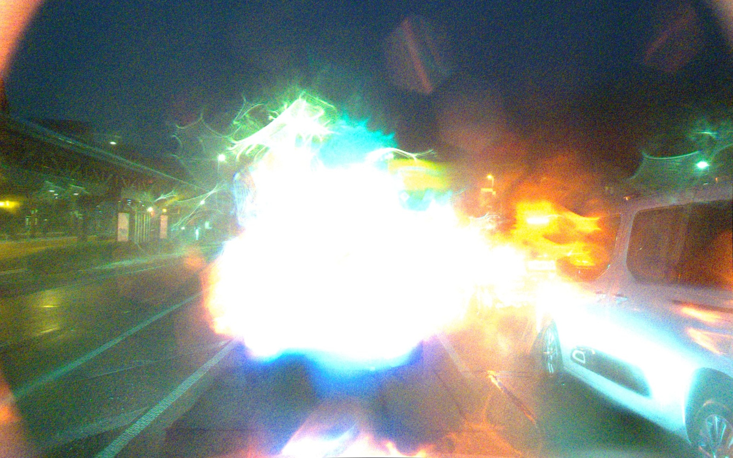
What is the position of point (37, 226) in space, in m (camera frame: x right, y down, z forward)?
(-30.29, 0.11, 55.85)

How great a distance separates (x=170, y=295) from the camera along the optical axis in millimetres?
13817

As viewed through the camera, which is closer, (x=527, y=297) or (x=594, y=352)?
(x=594, y=352)

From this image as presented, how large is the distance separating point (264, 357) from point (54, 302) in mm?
8687

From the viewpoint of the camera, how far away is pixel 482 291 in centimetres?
998

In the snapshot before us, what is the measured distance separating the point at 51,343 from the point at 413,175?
4294 centimetres

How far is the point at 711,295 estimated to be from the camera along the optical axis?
3514 millimetres

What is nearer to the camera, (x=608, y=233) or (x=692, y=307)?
(x=692, y=307)

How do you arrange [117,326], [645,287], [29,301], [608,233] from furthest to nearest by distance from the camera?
1. [29,301]
2. [117,326]
3. [608,233]
4. [645,287]

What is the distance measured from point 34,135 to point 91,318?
40.7 feet

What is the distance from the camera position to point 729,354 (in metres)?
3.28

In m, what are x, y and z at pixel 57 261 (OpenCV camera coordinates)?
(-9.85, 1.07, 19.27)

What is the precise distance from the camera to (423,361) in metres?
5.60

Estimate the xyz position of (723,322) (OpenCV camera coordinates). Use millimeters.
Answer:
(1930, 510, 3387)

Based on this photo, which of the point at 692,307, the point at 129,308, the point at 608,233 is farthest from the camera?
the point at 129,308

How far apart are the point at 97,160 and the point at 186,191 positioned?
27701mm

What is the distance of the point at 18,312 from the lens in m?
10.8

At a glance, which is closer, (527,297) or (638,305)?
(638,305)

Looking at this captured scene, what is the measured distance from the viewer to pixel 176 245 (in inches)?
1388

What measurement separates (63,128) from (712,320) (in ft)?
112

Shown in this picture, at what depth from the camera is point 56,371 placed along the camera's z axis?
656 centimetres

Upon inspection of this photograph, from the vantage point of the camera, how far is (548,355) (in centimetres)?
638

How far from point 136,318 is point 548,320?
267 inches
